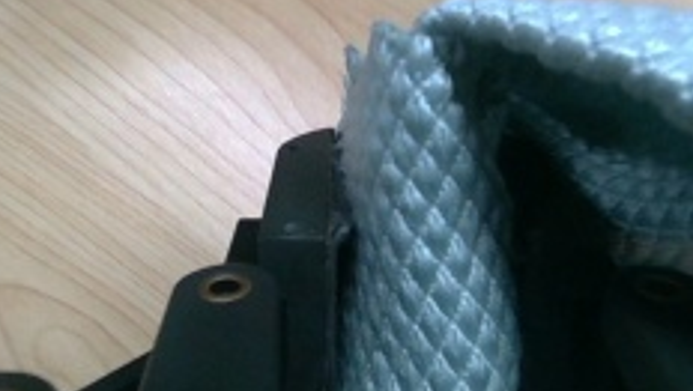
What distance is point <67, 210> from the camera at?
19.5 cm.

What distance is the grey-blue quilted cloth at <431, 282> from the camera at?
7.2 cm.

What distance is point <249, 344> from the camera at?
6.3 cm.

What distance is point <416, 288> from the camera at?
7.3 cm.

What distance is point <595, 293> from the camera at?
7.3 cm.

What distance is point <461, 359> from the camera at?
7.2 cm.

